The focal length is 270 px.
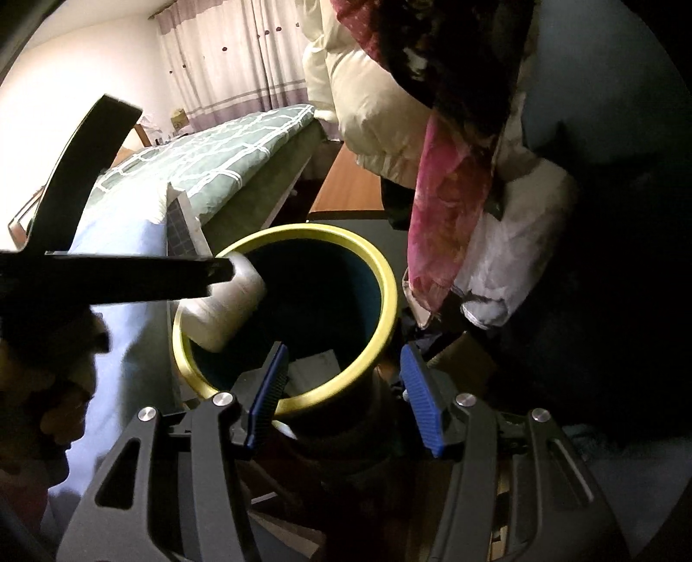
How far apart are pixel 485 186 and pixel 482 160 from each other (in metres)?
0.015

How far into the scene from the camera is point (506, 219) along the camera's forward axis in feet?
0.393

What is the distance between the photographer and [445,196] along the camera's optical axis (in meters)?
0.147

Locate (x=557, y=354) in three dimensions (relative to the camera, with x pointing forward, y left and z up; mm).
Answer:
(104, -114, -38)

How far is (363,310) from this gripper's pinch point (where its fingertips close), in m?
0.201

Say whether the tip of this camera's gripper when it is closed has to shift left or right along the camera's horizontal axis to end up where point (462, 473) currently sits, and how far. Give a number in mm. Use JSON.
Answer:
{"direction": "right", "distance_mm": 27}

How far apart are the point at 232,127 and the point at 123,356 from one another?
6.591 feet

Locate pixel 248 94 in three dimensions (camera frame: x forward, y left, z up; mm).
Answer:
(2286, 1060, 2106)

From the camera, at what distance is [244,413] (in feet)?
0.248

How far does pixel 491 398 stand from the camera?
0.248 meters

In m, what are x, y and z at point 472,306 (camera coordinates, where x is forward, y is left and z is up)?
(0.153, -0.081, -0.015)

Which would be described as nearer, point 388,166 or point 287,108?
point 388,166

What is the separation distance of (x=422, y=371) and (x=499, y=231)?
9.0cm

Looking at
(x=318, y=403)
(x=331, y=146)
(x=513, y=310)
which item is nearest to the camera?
(x=513, y=310)

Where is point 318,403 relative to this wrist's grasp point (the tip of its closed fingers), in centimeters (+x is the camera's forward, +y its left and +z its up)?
(4.5, 1.9, -4.9)

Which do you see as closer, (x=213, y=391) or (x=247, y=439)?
(x=247, y=439)

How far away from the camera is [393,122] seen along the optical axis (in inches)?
6.26

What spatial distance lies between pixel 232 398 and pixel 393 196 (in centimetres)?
33.0

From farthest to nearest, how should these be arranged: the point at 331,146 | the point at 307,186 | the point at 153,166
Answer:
the point at 331,146
the point at 307,186
the point at 153,166

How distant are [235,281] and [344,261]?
5.22 inches

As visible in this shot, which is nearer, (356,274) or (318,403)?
(318,403)

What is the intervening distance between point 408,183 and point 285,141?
1342 millimetres

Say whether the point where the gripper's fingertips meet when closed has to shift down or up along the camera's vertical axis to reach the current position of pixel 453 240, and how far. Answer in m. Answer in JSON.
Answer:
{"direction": "up", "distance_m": 0.064}

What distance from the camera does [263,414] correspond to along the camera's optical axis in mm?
80

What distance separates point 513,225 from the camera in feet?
0.379

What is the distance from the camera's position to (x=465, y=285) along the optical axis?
164 millimetres

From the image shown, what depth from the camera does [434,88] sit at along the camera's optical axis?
0.109 meters
